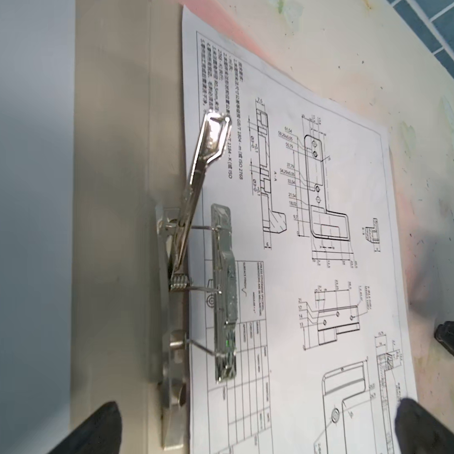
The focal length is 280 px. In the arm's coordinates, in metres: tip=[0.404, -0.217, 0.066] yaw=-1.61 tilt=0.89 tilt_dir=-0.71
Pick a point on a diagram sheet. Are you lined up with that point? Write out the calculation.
Diagram sheet: pixel (301, 417)
Going straight down, the gripper lands at: (191, 381)
Offset right in the picture ≈ 0.075 m
Offset up in the picture ≈ -0.031 m
Picture right, in the arm's axes = (cos(yaw), sin(yaw)) = (cos(-1.61), sin(-1.61)) = (-0.039, -0.999)
Picture up, in the arm's axes = (-sin(yaw), cos(yaw)) = (0.999, -0.039)
Move = offset right * picture right + offset up * picture up = 0.075 * (-0.039, -0.999) + (-0.031) * (0.999, -0.039) = (-0.034, -0.074) m
Target = tip + move = (0.404, -0.217) + (-0.034, -0.074) = (0.370, -0.291) m
Distance to move = sqrt((-0.034)^2 + (-0.074)^2) = 0.081 m
Lined up (within 0.02 m)? 0.081 >= 0.02, so no
